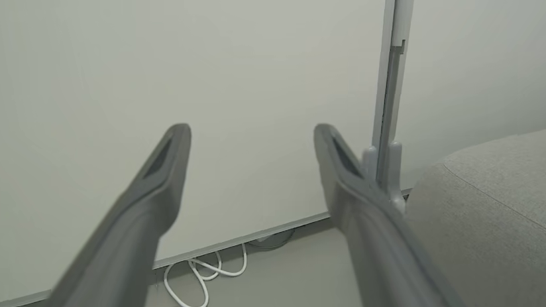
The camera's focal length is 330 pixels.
- Say which is nearer to the lens: the spot at pixel (x=184, y=276) or the spot at pixel (x=5, y=213).
= spot at pixel (x=5, y=213)
- Which is farther from the spot the photo was taken from, the spot at pixel (x=278, y=83) or the spot at pixel (x=488, y=288)?
= spot at pixel (x=278, y=83)
- What's the depth to the spot at pixel (x=59, y=163), in inches? Digits only.
= 22
- Not the pixel distance, the real one: how far is the spot at pixel (x=448, y=74) from the spot at pixel (x=5, y=213), in inches? Digits only.
= 40
